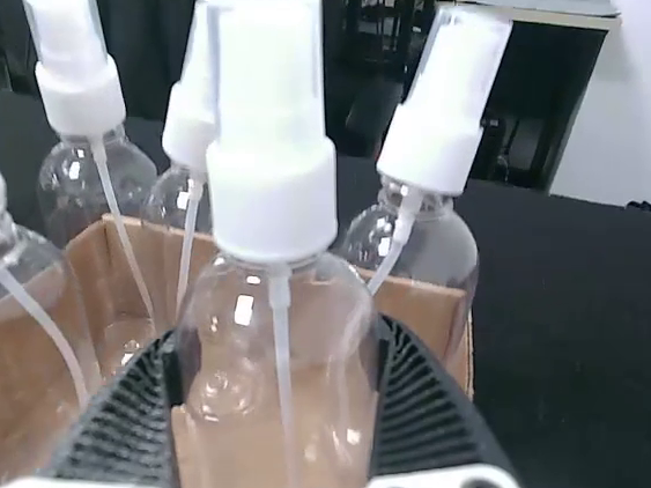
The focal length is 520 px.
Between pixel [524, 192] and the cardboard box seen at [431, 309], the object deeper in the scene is pixel [524, 192].
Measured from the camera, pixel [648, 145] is 155.8 centimeters away.
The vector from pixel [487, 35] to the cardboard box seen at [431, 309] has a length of 7.7 centimeters.
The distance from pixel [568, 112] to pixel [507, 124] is 18.0 centimeters.
